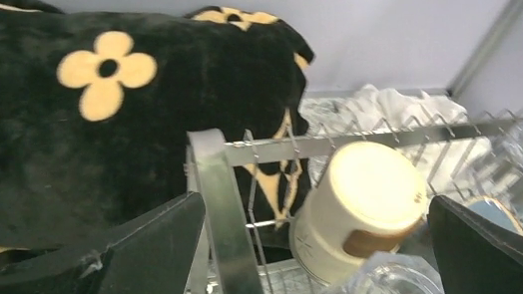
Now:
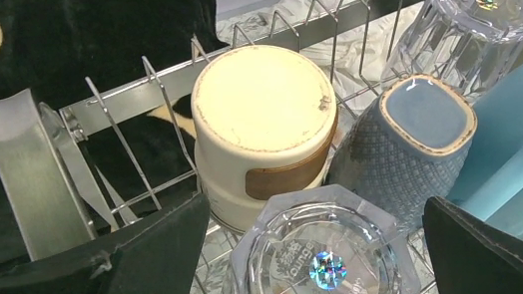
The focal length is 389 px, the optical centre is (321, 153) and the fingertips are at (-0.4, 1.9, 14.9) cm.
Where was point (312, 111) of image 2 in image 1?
[408, 201]
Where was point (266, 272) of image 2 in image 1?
out of view
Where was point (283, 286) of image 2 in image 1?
out of view
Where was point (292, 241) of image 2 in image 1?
[385, 287]
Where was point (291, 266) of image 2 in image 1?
out of view
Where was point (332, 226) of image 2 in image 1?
[414, 285]
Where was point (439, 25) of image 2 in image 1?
[506, 163]
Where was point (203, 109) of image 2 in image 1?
[335, 177]
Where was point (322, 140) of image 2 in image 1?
[411, 223]
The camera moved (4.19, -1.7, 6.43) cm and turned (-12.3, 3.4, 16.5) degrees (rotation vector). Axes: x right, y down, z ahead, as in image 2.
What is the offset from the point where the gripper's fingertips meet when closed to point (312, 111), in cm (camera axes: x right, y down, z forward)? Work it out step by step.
In image 1: (408, 201)
Lens distortion: small
Without the rotation = (408, 201) rotated by (12.3, -3.4, -16.5) degrees = (383, 95)
Disparity in x = 383 - 312 = 71 px
Pixels from centre = 383 - 321 = 62 px
Depth = (focal length * move right - pixels from centre * move ahead) / disparity = (389 * 4.19 - 62 * 6.43) / 71 = (1629.91 - 398.66) / 71 = 1231.25 / 71 = 17.3 cm
Right of the camera = (x - centre x) * depth / focal length = (312 - 321) * 17.3 / 389 = -0.4 cm
Down from the camera = (y - centre y) * depth / focal length = (111 - 153) * 17.3 / 389 = -1.9 cm
Offset = (right, down, depth) - fingertips = (-0.4, -1.9, 17.3) - (-0.4, 1.9, 14.9) = (0.0, -3.8, 2.4) cm
Would the fingertips close on that exact spot? no
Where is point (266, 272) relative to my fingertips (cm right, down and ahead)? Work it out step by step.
In image 1: out of view, so can't triangulate
Depth by eye ~ 13.3 cm
Right of the camera = (x - centre x) * depth / focal length = (266 - 321) * 13.3 / 389 = -1.9 cm
Down from the camera = (y - centre y) * depth / focal length = (272 - 153) * 13.3 / 389 = 4.1 cm
Offset = (right, down, depth) - fingertips = (-1.9, 4.1, 13.3) - (-0.4, 1.9, 14.9) = (-1.5, 2.2, -1.6) cm
Would the fingertips close on that exact spot? maybe
